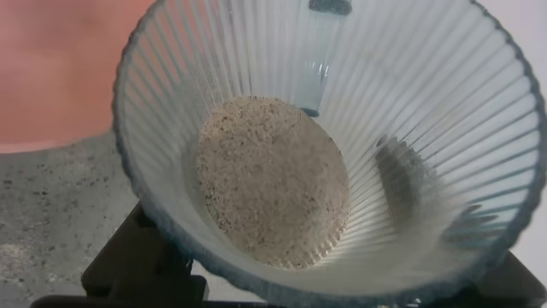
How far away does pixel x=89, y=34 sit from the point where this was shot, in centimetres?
Pixel x=89, y=34 sits about 12.6 cm away.
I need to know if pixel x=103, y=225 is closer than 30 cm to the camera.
yep
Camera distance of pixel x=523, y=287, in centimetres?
Depth: 6.7 cm.
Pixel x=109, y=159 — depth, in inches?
It's about 7.5 in away.
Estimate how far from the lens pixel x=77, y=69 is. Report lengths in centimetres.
Depth: 12.1 cm.
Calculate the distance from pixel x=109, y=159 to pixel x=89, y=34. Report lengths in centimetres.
My estimate is 9.1 cm.
